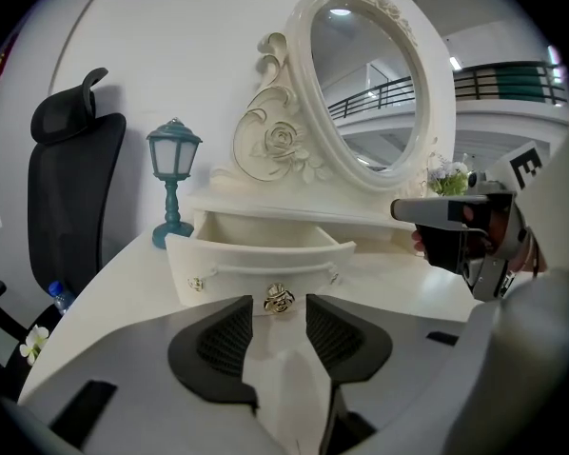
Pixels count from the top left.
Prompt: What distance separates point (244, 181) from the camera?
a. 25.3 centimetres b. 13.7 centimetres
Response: a

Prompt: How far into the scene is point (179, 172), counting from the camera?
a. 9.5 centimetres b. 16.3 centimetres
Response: b

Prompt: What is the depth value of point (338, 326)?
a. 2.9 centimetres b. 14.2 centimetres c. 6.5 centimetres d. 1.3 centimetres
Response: c

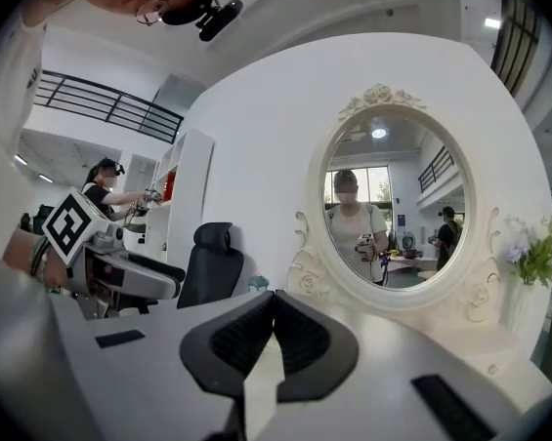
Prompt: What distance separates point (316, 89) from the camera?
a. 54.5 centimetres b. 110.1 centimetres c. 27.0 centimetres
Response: a

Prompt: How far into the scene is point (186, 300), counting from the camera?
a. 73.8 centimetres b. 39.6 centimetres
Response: a

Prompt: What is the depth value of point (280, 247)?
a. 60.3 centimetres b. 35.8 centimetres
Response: a

